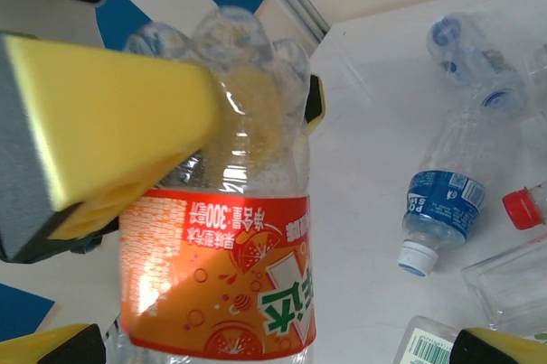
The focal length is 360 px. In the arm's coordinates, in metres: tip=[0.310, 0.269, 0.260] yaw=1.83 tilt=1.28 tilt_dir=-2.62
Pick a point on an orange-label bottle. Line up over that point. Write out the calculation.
Orange-label bottle: at (221, 271)
Spot straight below the gripper: (277, 342)
Error right in the picture ≈ 0.005 m (measured parallel to the ground, though from here the point appears left of the landing spot)
Error up in the picture ≈ 0.007 m
Picture right, in the arm's axes = (cos(yaw), sin(yaw)) = (cos(1.83), sin(1.83)) = (-0.256, 0.967)
Picture up, in the arm's axes = (-sin(yaw), cos(yaw)) = (-0.967, -0.256)
Move = error right * picture right + error up * picture up = 0.005 * (-0.256, 0.967) + 0.007 * (-0.967, -0.256) = (-0.008, 0.003) m
Goal = tip + move = (0.310, 0.269) + (-0.008, 0.003) = (0.302, 0.272) m
Distance to move = sqrt((-0.008)^2 + 0.003^2) = 0.009 m
Lined up already (within 0.02 m)? 0.009 < 0.02, so yes
